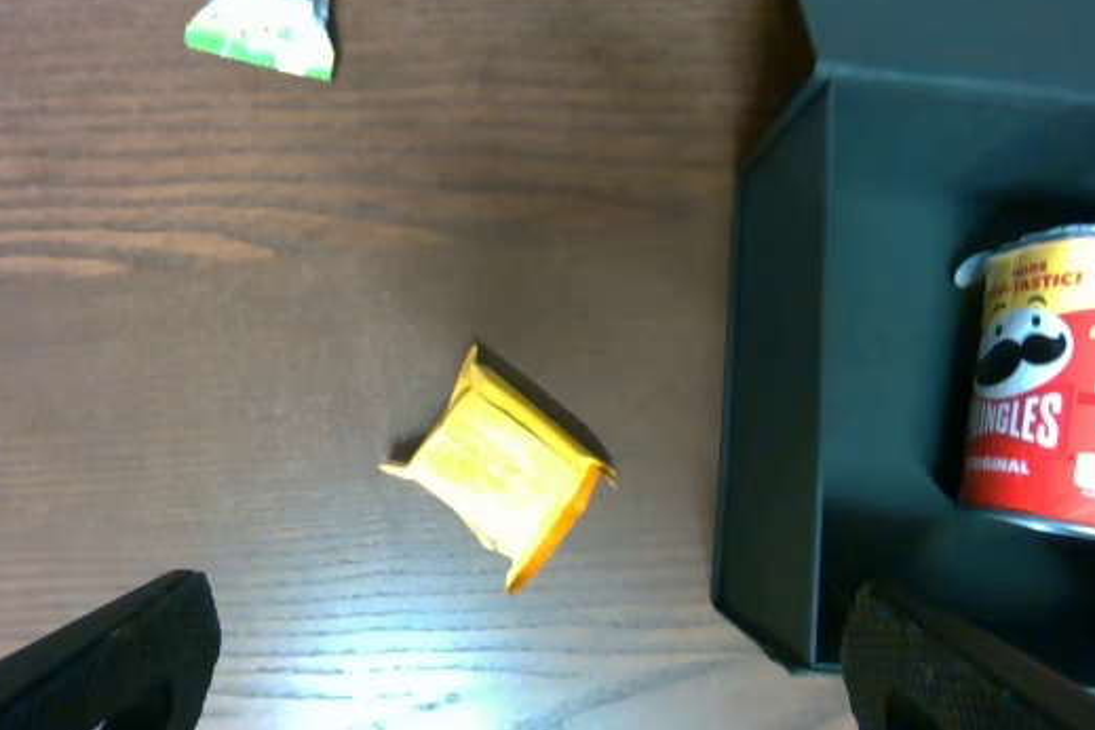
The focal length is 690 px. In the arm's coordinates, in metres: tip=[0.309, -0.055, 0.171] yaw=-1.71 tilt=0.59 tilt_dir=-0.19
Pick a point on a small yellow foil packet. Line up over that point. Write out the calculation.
Small yellow foil packet: pixel (501, 463)
Where the gripper would land: (507, 519)
Gap right in the picture ≈ -0.003 m
Gap up in the picture ≈ 0.021 m
Picture right, in the arm's axes = (cos(yaw), sin(yaw)) = (cos(-1.71), sin(-1.71)) = (-0.139, -0.990)
Picture up, in the arm's axes = (-sin(yaw), cos(yaw)) = (0.990, -0.139)
Move = gap right × picture right + gap up × picture up = -0.003 × (-0.139, -0.990) + 0.021 × (0.990, -0.139) = (0.021, 0.000) m
New position = tip + move = (0.309, -0.055) + (0.021, 0.000) = (0.330, -0.055) m
Distance to move = √(0.021² + 0.000²) = 0.021 m
Lined up before moving (within 0.02 m)? 0.021 ≥ 0.02, so no
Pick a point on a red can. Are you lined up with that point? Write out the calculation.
Red can: pixel (1081, 429)
Where the gripper would land: (507, 519)
Gap right in the picture ≈ 0.187 m
Gap up in the picture ≈ 0.032 m
Picture right, in the arm's axes = (cos(yaw), sin(yaw)) = (cos(-1.71), sin(-1.71)) = (-0.139, -0.990)
Picture up, in the arm's axes = (-sin(yaw), cos(yaw)) = (0.990, -0.139)
Move = gap right × picture right + gap up × picture up = 0.187 × (-0.139, -0.990) + 0.032 × (0.990, -0.139) = (0.006, -0.190) m
New position = tip + move = (0.309, -0.055) + (0.006, -0.190) = (0.315, -0.245) m
Distance to move = √(0.006² + (-0.190)²) = 0.190 m
Lined up (within 0.02 m)? 0.190 ≥ 0.02, so no
